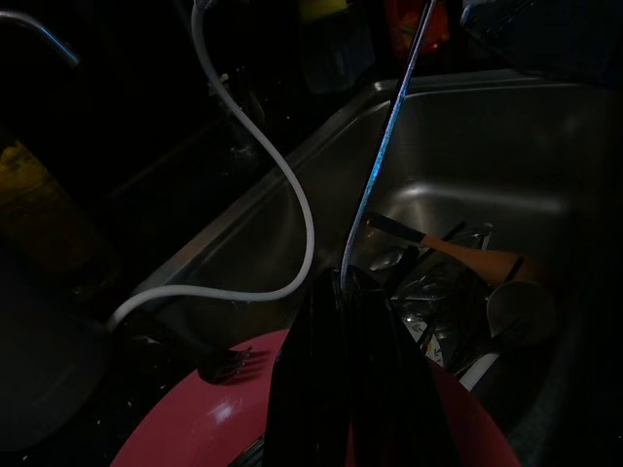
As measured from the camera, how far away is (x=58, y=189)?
391mm

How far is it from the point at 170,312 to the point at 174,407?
179 millimetres

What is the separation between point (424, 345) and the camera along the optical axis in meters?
0.496

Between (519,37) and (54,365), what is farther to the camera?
(54,365)

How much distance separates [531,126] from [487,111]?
65 mm

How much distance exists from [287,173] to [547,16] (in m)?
0.424

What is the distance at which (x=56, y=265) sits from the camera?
41.5 cm

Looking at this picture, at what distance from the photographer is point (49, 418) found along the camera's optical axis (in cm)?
28.6

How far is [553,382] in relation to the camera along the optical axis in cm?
22.4

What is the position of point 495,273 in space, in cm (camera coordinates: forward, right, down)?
(51.5, 24.8, 5.2)

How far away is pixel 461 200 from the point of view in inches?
25.36

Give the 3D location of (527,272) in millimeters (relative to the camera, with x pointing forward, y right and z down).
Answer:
(504, 284, 50)

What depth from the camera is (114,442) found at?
0.269 m

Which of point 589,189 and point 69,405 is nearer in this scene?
point 69,405

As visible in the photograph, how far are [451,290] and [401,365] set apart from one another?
0.498 metres

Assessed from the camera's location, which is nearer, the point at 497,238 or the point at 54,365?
the point at 54,365

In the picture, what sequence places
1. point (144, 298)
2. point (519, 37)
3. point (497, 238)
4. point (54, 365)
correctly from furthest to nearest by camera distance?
point (497, 238)
point (144, 298)
point (54, 365)
point (519, 37)

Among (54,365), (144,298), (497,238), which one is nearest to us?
(54,365)

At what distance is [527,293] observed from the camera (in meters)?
0.456

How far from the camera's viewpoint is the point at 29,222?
0.389 metres

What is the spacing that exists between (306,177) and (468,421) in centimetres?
43.7

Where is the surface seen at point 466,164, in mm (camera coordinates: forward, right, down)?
(628, 255, -113)
